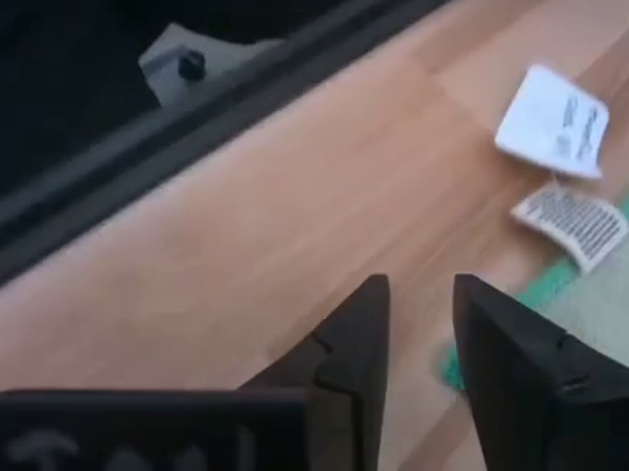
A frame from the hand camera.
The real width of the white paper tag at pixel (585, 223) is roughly 1.2 inches.
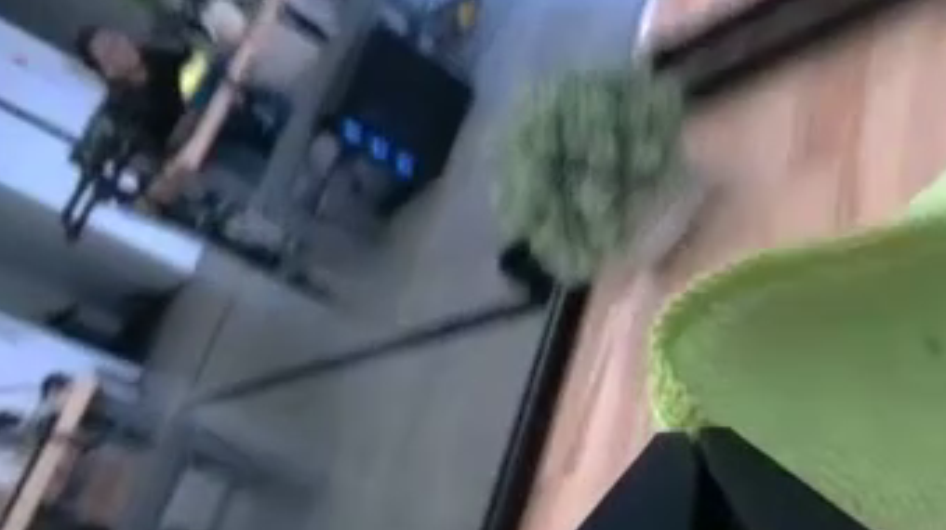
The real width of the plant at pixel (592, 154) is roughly 5.3 inches.
